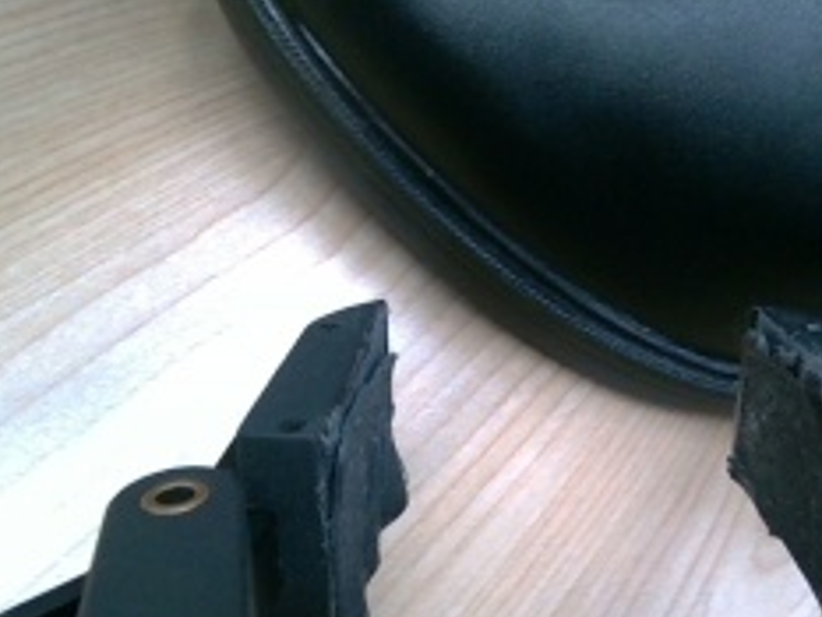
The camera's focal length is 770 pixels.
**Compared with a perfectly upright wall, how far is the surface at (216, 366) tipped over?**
90 deg

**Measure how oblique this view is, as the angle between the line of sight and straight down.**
28 deg

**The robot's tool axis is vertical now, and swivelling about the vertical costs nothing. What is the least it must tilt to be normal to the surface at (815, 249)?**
63 deg

